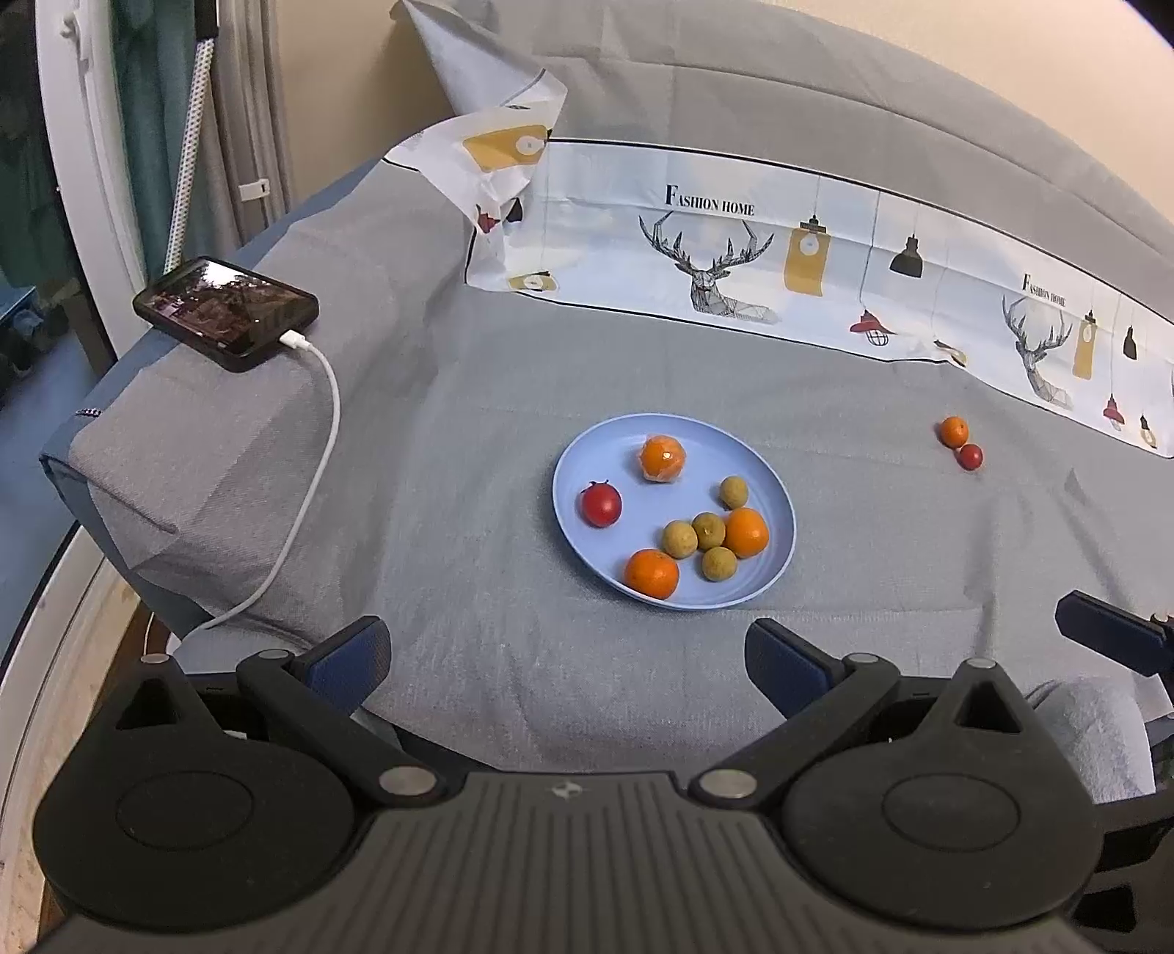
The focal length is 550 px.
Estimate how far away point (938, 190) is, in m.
0.57
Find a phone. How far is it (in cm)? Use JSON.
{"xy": [221, 310], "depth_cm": 29.0}
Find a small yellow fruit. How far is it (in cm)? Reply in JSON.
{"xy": [679, 541], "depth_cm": 38.8}
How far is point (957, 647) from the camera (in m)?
0.35
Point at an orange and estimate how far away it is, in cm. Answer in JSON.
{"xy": [650, 571], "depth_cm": 35.7}
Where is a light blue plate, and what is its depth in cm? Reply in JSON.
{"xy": [605, 452], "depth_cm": 45.7}
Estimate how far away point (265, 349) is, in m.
0.28
